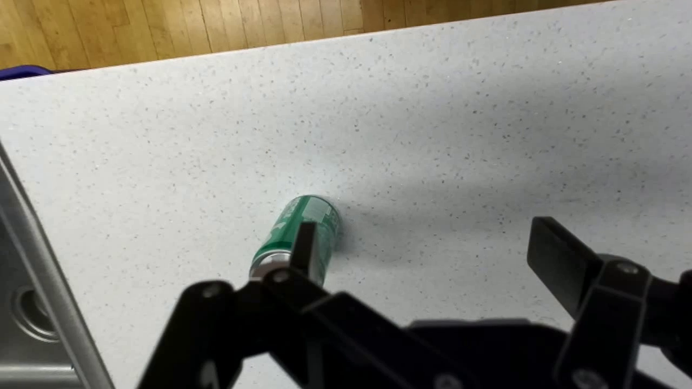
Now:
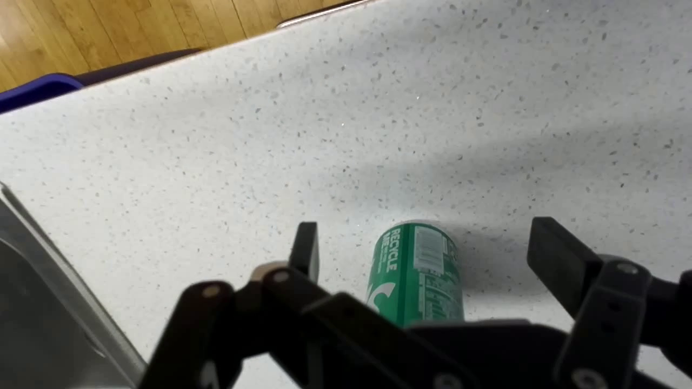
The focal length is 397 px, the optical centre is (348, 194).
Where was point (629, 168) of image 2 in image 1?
[446, 171]
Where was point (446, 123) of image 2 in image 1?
[336, 127]
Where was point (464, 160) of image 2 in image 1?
[346, 154]
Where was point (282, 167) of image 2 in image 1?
[223, 145]
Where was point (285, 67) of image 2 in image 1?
[234, 76]
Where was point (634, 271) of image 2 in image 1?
on the gripper
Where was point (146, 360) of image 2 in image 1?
[81, 306]
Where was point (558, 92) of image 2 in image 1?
[403, 116]
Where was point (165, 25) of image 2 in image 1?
[139, 43]
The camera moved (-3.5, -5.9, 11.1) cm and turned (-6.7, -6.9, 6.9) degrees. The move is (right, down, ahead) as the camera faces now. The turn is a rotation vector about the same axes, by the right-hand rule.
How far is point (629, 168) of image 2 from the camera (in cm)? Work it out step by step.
Same point in image 1: (446, 171)
Lens distortion: small
With the camera's turn undone = (446, 171) rotated by (6.7, 6.9, -6.9) degrees = (494, 107)
Parallax in x = 494 - 629 = -135 px
Pixels from centre = 494 - 348 = 146 px
Depth = (focal length · move right - pixels from centre · move ahead) / parallax = (397 · (-3.5) - 146 · 11.1) / (-135) = (-1389.5 - 1620.6) / (-135) = -3010.1 / (-135) = 22.3 cm
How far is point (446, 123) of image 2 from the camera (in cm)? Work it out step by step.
Same point in image 1: (336, 127)
Lens distortion: small
With the camera's turn undone = (336, 127) rotated by (6.7, 6.9, -6.9) degrees = (373, 77)
Parallax in x = 373 - 446 = -73 px
Pixels from centre = 373 - 348 = 25 px
Depth = (focal length · move right - pixels from centre · move ahead) / parallax = (397 · (-3.5) - 25 · 11.1) / (-73) = (-1389.5 - 277.5) / (-73) = -1667 / (-73) = 22.8 cm
